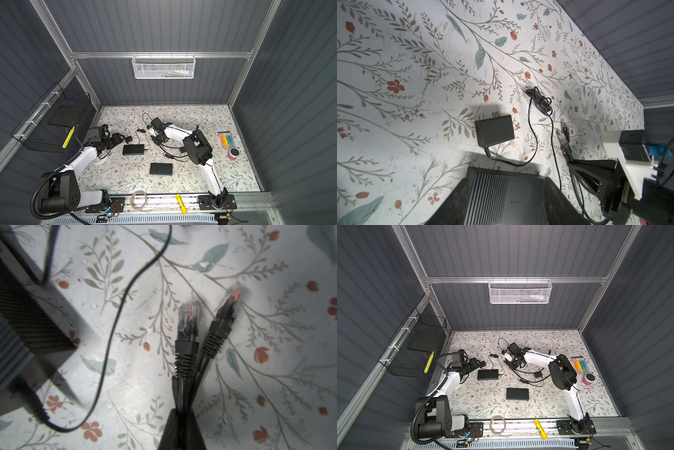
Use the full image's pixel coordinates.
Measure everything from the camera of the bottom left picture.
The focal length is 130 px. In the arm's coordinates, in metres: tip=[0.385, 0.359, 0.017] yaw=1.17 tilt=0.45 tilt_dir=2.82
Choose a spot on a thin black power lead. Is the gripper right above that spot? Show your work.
Thin black power lead: at (112, 331)
Spot straight below the gripper: (181, 411)
Offset right in the image ≈ -0.051 m
Offset up in the image ≈ 0.058 m
Image right, in the arm's axes = (cos(yaw), sin(yaw)) = (cos(1.17), sin(1.17)) = (0.390, 0.921)
Image up, in the arm's axes = (-sin(yaw), cos(yaw)) = (-0.921, 0.390)
Move = offset right × image right + offset up × image up = -0.051 × (0.390, 0.921) + 0.058 × (-0.921, 0.390) = (-0.073, -0.024) m
Target = tip + move = (0.385, 0.359) + (-0.073, -0.024) = (0.312, 0.335) m
Length of the move = √((-0.073)² + (-0.024)²) = 0.077 m
Lined up (within 0.02 m)? 0.077 ≥ 0.02, so no
